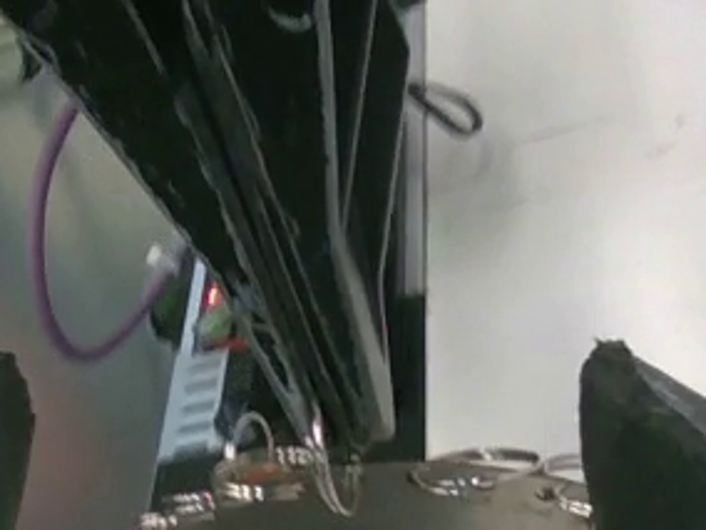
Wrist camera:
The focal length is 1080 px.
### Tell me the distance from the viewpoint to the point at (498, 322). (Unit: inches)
Around 18.3 in.

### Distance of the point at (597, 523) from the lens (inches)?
Around 5.4 in.

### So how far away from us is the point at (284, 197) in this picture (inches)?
Around 6.1 in.

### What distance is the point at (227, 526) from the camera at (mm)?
Around 191 mm.

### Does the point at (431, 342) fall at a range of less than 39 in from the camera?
Yes.

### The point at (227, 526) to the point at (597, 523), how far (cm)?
Around 7.7 cm.

